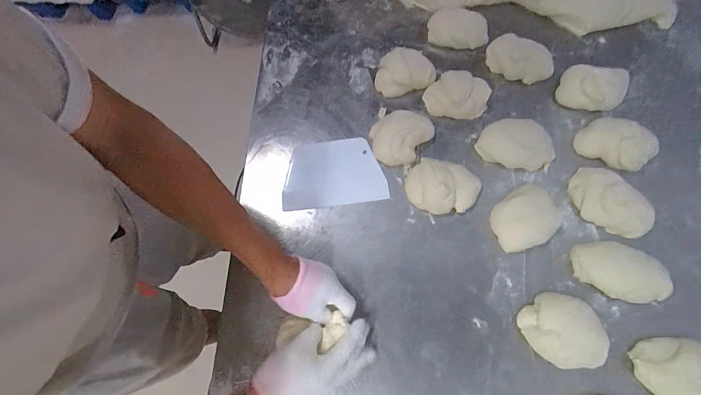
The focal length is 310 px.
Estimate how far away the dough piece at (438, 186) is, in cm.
54.2
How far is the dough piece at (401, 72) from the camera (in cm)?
61.6
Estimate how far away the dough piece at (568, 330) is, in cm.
46.0
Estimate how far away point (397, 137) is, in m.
0.537
